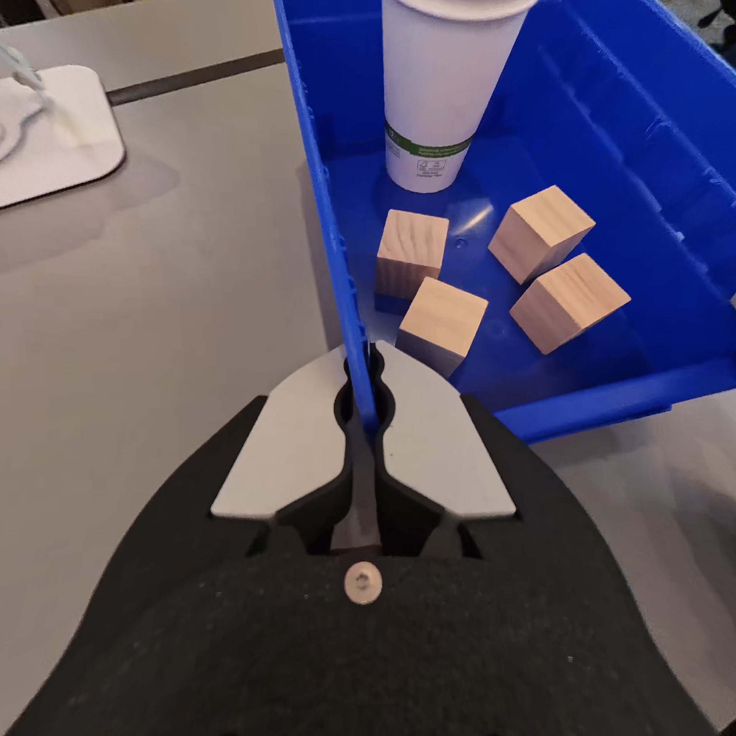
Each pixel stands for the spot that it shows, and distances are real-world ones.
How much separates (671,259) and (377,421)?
0.691ft

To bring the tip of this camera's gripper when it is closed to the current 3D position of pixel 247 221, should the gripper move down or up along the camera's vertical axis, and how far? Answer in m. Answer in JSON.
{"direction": "up", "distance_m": 0.108}

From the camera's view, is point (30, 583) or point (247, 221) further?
point (247, 221)

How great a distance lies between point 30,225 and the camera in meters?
0.240

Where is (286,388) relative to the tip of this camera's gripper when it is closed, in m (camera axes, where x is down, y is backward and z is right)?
(0.016, 0.046, -0.025)

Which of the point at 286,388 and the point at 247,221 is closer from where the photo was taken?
the point at 286,388

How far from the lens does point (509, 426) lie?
13.6cm

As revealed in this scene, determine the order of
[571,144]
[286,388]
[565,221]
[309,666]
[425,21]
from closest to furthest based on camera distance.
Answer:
[309,666]
[286,388]
[425,21]
[565,221]
[571,144]

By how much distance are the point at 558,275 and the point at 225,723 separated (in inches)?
8.46

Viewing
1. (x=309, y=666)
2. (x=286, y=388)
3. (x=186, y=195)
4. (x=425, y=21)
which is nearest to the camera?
(x=309, y=666)

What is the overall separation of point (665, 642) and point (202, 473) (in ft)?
0.772

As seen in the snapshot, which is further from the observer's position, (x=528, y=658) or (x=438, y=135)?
(x=438, y=135)

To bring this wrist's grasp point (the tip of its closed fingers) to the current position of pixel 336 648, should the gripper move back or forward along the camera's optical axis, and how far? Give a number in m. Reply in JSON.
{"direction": "back", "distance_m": 0.101}

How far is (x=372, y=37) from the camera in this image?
0.210 m

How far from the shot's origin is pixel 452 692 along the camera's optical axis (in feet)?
0.127

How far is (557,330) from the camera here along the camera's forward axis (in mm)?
184

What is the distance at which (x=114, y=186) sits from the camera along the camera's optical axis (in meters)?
0.256

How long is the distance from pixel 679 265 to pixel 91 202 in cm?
41.7

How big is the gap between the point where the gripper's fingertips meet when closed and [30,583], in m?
0.210

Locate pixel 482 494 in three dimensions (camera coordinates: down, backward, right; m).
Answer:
(0.027, -0.066, 0.025)

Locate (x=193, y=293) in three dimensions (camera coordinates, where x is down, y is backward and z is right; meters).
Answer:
(-0.054, -0.222, -0.126)

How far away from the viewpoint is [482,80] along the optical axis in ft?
0.590

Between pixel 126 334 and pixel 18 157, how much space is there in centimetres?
20.7

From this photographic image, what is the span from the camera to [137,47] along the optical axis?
324 mm

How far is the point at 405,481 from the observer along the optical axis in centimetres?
6.9

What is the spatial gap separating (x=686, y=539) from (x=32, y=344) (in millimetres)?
417

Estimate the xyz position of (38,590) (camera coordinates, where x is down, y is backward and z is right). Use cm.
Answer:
(11.3, -15.7, -16.8)
